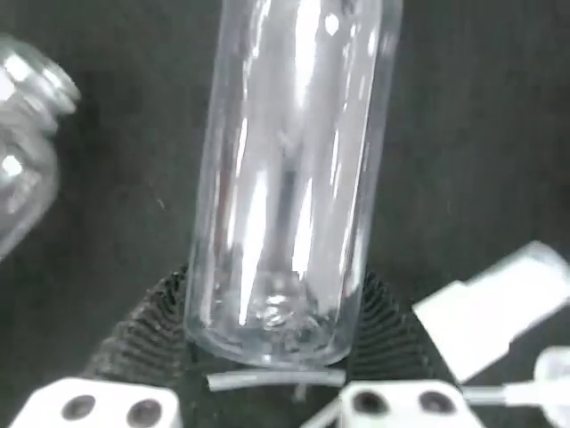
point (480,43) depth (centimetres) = 11.0
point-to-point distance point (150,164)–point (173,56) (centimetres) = 3.1
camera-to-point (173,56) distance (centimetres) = 11.1
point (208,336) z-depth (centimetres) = 10.3
